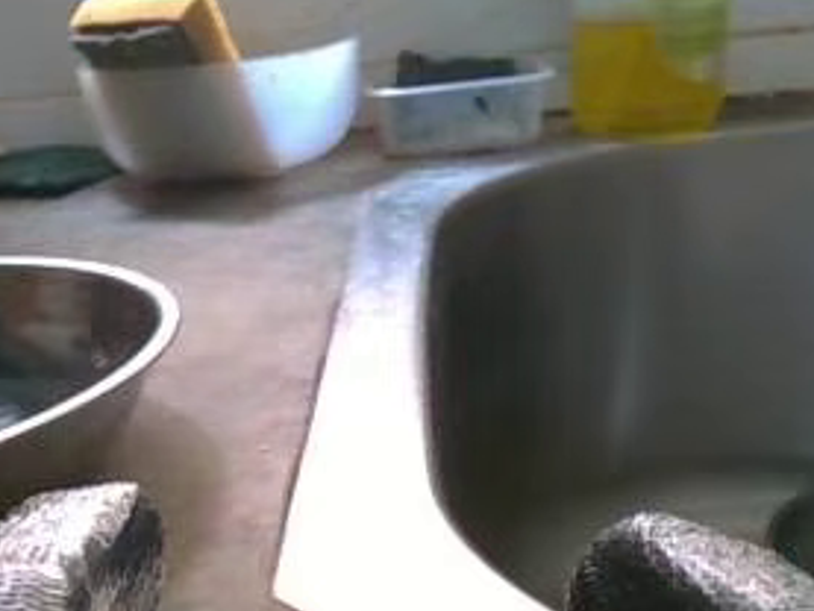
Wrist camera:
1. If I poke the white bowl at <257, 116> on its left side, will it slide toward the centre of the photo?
Yes
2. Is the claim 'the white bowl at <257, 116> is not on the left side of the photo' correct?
No
